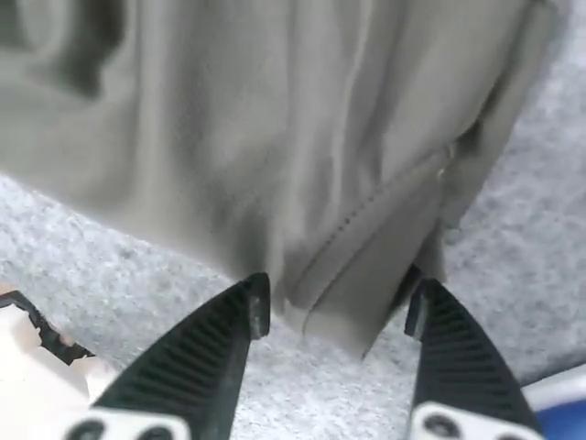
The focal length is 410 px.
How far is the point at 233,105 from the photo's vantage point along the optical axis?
0.408 ft

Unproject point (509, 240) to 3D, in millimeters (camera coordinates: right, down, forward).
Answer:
(67, 6, 134)

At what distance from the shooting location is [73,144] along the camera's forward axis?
0.14 metres

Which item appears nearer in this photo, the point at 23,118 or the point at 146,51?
the point at 146,51

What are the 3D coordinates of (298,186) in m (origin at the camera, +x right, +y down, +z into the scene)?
(-0.001, -0.011, 0.130)

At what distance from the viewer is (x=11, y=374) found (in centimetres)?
22.6

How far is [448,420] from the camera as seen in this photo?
7.5 cm

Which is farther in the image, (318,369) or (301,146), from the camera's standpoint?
(318,369)

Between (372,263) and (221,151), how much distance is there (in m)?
0.06

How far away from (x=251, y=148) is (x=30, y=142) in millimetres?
82

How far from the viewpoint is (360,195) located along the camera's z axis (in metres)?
0.12

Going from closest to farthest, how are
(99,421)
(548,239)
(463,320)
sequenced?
1. (99,421)
2. (463,320)
3. (548,239)

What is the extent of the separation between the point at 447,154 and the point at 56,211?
6.30 inches

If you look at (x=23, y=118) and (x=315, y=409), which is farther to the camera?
(x=315, y=409)

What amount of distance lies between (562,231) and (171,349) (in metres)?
0.12

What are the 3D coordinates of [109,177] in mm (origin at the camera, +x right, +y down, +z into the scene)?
(-68, -15, 147)

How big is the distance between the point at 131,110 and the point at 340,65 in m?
0.07

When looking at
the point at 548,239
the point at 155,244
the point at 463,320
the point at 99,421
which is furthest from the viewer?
the point at 155,244

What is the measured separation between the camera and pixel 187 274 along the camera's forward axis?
18.1cm

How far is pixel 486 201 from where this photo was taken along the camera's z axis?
0.419 feet

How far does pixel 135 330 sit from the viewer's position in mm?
216

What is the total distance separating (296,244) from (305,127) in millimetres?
41

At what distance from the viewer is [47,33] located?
0.12 m
